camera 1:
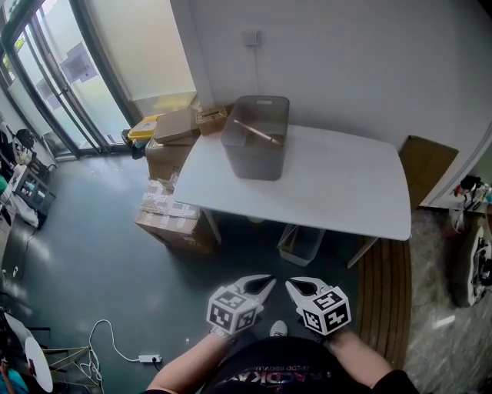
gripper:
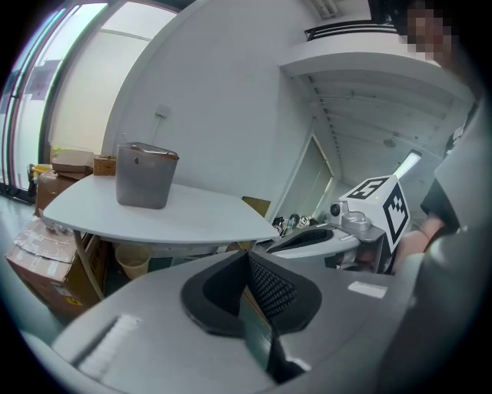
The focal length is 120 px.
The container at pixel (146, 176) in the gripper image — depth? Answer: 37.1 centimetres
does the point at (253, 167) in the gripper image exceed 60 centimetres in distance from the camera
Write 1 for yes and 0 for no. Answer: 1
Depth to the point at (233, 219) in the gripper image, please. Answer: 69.1 centimetres
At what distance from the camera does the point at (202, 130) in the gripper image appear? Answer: 89.3 centimetres
